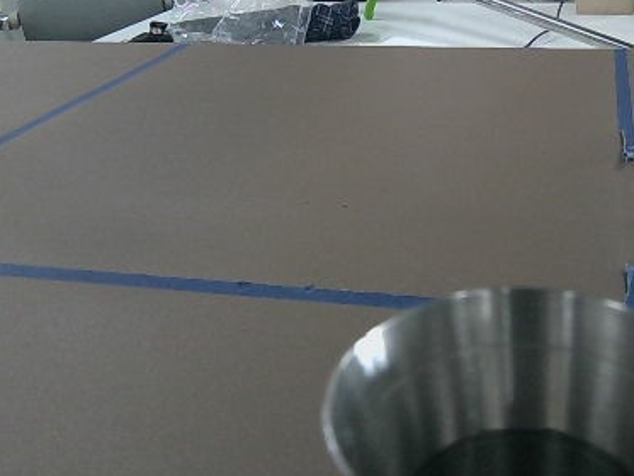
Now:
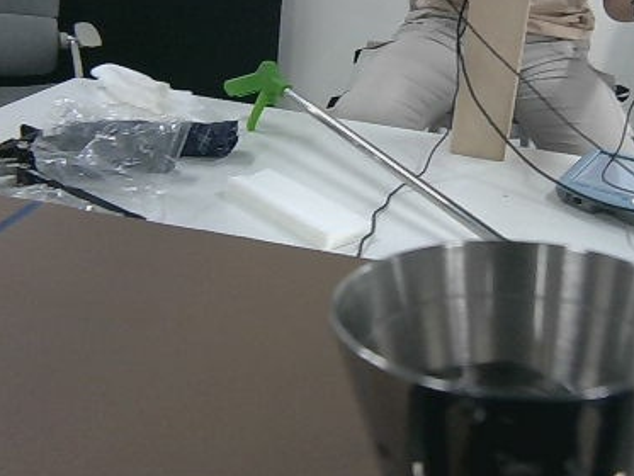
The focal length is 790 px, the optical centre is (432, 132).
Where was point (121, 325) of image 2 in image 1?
[296, 106]
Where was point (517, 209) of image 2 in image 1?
out of view
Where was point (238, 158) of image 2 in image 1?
[363, 38]
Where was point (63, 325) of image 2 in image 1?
[238, 110]
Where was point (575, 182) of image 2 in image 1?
out of view
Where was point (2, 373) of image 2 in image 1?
[189, 141]
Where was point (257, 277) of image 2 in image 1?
[422, 68]
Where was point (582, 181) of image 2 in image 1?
out of view
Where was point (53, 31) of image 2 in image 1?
out of view
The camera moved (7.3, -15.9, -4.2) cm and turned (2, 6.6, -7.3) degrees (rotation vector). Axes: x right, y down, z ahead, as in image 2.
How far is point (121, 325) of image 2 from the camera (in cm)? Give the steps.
Match in image 1: (296, 106)
Lens distortion: small
With the camera's turn undone = (296, 106) rotated by (-2, -6.6, 7.3) degrees = (203, 110)
Parallax in y = 110 - 325 = -215 px
Pixels from centre = 110 - 132 = -22 px
Depth = (focal length * move down - pixels from centre * move ahead) / parallax = (790 * (-15.9) - (-22) * (-4.2)) / (-215) = (-12561 - 92.4) / (-215) = -12653.4 / (-215) = 58.9 cm
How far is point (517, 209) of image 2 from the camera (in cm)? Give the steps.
Match in image 1: out of view, so can't triangulate
Estimated depth ~ 113.3 cm
